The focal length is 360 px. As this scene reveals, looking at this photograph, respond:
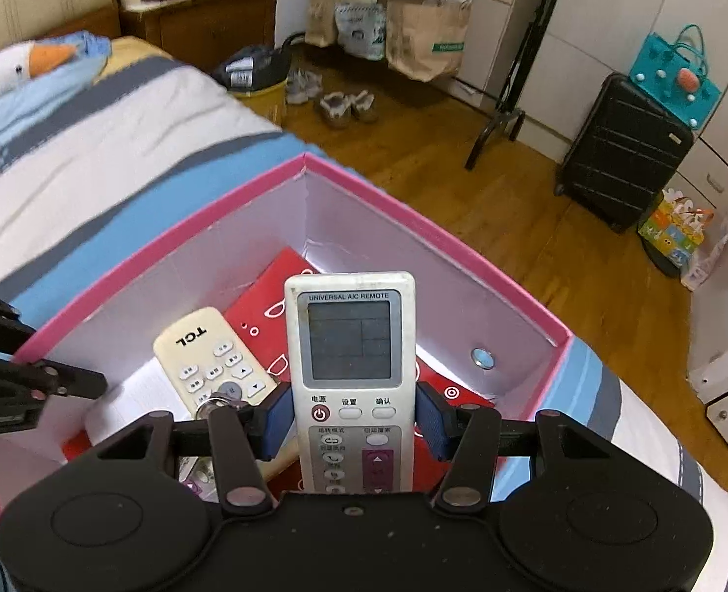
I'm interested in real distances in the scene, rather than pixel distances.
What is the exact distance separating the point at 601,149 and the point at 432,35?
0.70 metres

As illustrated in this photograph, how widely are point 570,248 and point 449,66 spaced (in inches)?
31.58

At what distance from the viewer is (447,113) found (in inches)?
54.60

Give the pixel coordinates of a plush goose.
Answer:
(19,71)

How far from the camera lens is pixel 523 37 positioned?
1.14m

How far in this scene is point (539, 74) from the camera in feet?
3.65

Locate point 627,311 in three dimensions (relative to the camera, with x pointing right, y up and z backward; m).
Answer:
(0.845, -0.038, -0.952)

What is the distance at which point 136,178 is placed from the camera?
1.088 feet

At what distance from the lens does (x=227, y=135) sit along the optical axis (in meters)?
0.39

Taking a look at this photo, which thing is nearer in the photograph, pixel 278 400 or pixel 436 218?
pixel 278 400

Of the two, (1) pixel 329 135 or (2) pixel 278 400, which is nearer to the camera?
(2) pixel 278 400

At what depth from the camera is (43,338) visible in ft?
0.39

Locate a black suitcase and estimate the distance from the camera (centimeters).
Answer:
(623, 149), 94.8 centimeters

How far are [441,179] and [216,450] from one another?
115.0 centimetres

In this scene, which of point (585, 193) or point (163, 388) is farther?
point (585, 193)

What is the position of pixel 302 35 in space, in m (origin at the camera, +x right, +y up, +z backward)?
(-0.260, 1.180, -1.332)

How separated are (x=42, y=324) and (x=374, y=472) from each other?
0.30m

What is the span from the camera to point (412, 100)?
139.8 cm

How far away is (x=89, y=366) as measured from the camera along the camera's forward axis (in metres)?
0.15
